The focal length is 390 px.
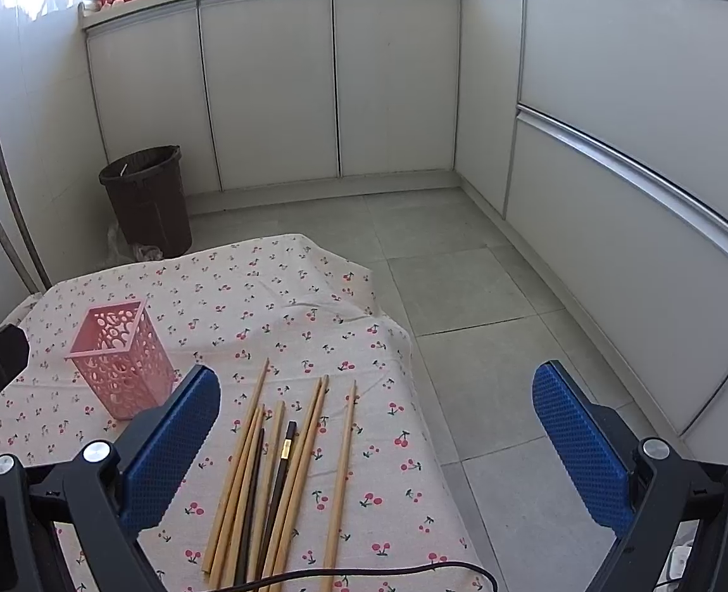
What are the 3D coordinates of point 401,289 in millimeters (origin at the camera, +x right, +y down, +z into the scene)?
(89, -16, 928)

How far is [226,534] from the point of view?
259 millimetres

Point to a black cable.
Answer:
(354, 572)

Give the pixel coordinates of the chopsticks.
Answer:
(283, 476)

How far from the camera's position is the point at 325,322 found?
0.462m

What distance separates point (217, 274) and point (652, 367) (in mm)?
710

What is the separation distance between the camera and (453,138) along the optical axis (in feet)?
4.019

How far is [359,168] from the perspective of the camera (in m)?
1.251

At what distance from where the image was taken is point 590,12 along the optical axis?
464 mm

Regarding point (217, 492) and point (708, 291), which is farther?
point (708, 291)

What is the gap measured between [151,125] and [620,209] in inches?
50.08

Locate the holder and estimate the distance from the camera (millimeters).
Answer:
[121, 362], 298 millimeters

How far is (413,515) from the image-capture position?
275 mm

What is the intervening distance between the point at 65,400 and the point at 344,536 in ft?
1.163

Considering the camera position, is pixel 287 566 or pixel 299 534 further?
pixel 299 534

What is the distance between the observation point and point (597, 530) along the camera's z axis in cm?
43.9

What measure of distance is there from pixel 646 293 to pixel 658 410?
0.205 metres

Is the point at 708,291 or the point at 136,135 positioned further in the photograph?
the point at 136,135

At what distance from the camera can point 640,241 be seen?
516 millimetres

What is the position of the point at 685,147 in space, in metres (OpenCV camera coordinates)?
(0.449, -0.195, 0.374)
